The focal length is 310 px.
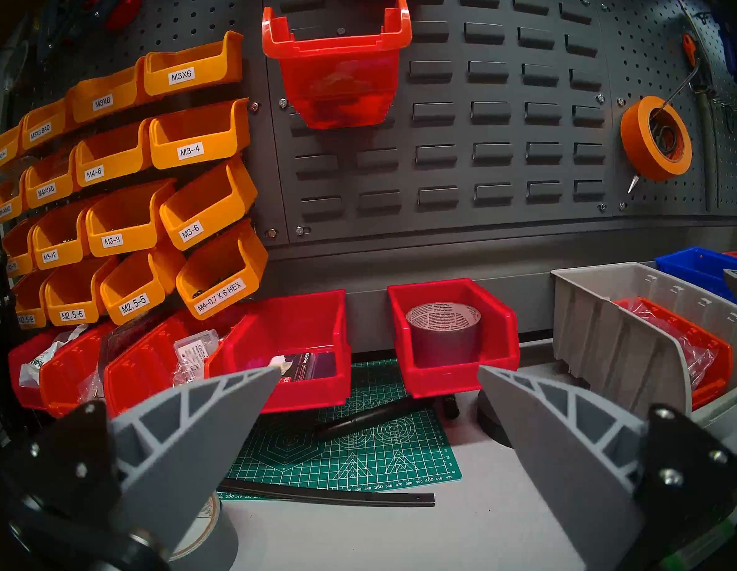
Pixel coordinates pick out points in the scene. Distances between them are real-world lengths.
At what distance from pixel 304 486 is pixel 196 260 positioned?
0.929 ft

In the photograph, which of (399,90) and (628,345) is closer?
(628,345)

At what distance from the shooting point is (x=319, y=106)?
9.58 inches

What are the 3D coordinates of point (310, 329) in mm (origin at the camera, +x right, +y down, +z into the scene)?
(-72, 55, 379)

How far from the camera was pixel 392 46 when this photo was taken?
0.625 ft

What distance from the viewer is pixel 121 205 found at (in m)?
0.34

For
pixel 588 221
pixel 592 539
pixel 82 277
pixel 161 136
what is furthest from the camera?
pixel 588 221

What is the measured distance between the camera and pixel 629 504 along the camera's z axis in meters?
0.04

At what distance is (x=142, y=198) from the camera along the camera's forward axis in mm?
342

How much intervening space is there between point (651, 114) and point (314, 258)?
513mm

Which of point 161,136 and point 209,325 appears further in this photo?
point 209,325

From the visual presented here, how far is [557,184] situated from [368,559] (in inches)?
18.30

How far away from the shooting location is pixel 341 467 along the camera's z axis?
1.001 ft

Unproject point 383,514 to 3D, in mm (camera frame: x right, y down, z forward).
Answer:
(13, 205, 249)

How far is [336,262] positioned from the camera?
415 millimetres

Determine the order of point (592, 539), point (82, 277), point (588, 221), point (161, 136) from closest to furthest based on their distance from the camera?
point (592, 539) → point (161, 136) → point (82, 277) → point (588, 221)

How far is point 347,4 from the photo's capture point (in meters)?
0.31

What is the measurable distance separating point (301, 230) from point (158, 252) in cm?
16.3

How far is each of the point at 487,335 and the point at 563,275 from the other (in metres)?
0.16

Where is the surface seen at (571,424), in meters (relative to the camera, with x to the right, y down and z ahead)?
(0.048, 0.033, 0.065)

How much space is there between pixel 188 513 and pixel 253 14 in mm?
462

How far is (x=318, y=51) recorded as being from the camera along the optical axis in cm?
18.9
